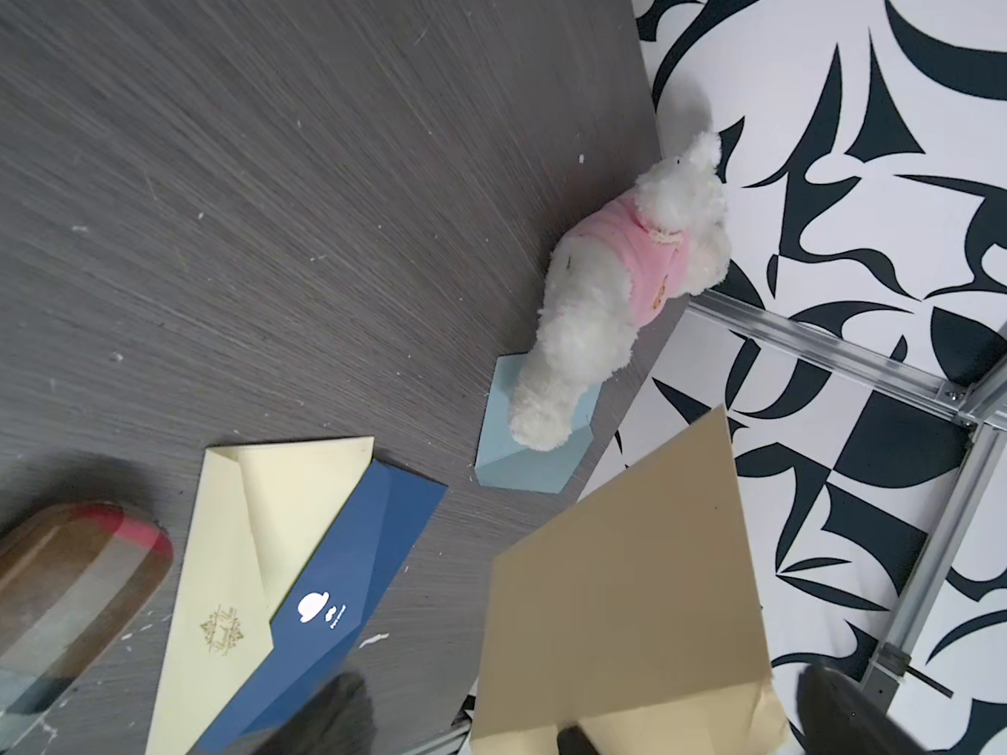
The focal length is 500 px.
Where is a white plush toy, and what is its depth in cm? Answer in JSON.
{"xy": [646, 253], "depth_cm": 40.4}
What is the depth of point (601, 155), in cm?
45.9
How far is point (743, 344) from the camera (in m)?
0.815
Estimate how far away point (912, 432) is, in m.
0.700
